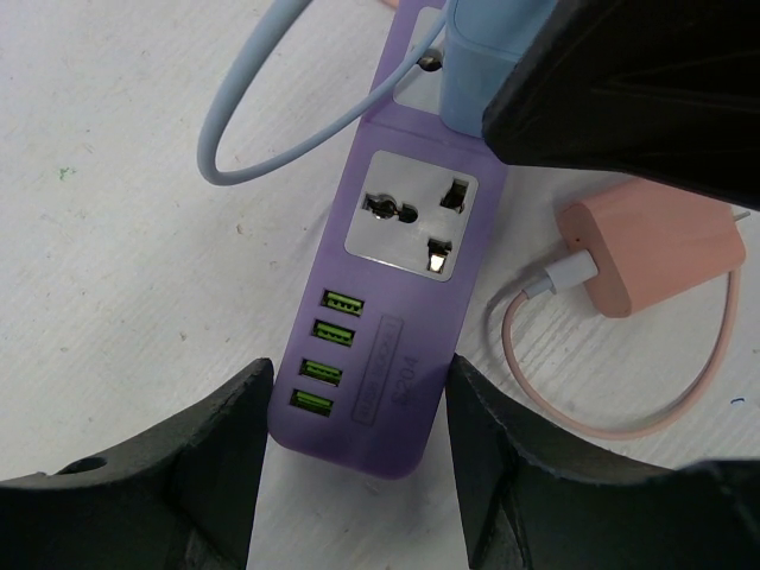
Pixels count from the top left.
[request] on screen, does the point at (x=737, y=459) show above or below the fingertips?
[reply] below
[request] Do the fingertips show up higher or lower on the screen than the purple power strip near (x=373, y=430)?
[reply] higher
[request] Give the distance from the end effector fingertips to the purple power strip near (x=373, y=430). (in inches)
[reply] 0.9
